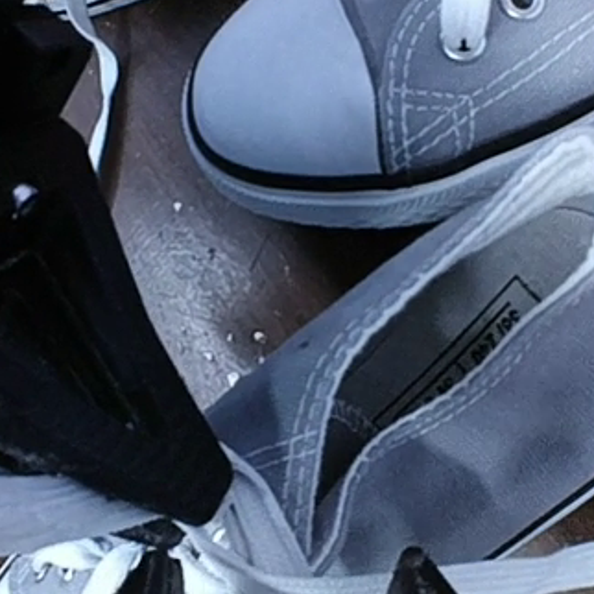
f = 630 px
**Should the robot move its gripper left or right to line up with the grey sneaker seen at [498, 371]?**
right

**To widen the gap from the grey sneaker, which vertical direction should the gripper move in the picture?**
down

